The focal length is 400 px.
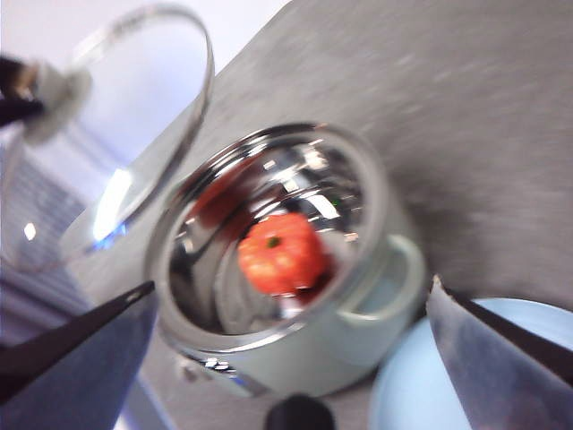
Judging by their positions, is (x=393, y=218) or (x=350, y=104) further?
(x=350, y=104)

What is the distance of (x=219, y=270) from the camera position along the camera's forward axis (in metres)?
0.450

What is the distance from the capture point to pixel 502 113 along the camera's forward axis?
0.465m

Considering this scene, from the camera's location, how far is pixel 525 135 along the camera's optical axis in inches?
17.11

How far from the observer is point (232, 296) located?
1.417 feet

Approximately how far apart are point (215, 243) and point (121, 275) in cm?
25.1

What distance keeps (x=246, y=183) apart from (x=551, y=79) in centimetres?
36.6

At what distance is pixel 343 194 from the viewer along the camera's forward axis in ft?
1.369

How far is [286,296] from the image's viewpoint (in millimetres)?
392

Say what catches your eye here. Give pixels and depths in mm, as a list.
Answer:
- orange-red pumpkin (279, 253): 358 mm
- steamer (358, 350): 316 mm

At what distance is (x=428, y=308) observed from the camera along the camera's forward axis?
0.130m

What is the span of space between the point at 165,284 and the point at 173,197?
102 millimetres

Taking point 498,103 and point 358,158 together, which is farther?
point 498,103

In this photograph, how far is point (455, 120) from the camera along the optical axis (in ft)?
1.613

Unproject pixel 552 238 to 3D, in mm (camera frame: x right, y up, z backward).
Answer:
(230, -22, -360)

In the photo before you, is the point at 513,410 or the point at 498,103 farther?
the point at 498,103

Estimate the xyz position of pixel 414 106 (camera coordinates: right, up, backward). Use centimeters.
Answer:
(16.0, 14.3, -53.7)

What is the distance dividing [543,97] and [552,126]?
0.047 m
